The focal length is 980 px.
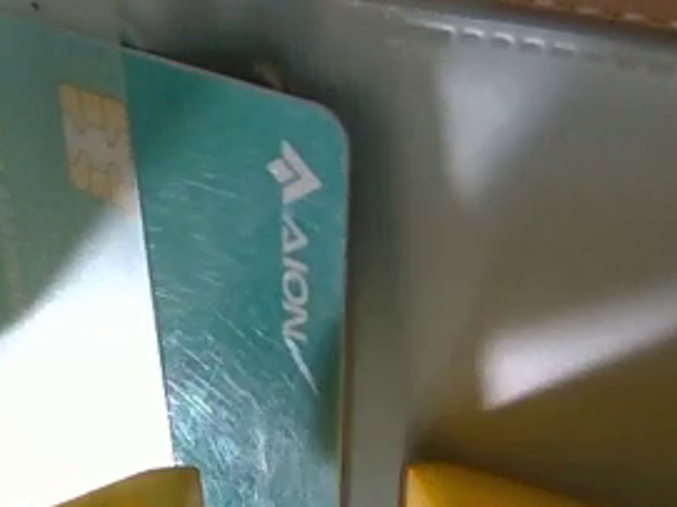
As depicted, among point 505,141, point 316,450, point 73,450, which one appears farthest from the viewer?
point 73,450

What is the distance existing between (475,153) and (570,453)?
0.028 meters

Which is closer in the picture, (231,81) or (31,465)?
(231,81)

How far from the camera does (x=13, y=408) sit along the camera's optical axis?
124 millimetres

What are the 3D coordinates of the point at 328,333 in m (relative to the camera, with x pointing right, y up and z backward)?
(-0.001, -0.007, -0.086)

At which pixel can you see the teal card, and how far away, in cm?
[248,265], 8.7 cm

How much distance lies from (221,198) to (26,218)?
0.029m

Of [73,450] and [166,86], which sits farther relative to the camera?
[73,450]

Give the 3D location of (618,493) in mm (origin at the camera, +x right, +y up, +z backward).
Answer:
(23, -20, -85)

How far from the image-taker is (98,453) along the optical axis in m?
0.117

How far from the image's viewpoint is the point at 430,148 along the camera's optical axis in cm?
7.7

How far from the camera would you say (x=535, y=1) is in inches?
2.77

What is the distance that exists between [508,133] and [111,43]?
0.119 feet

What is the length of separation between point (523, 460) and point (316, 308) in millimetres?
22

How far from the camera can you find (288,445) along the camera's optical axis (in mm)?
96

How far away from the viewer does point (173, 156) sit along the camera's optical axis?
86mm

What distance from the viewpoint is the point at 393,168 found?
0.079 metres

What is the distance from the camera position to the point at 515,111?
0.237ft
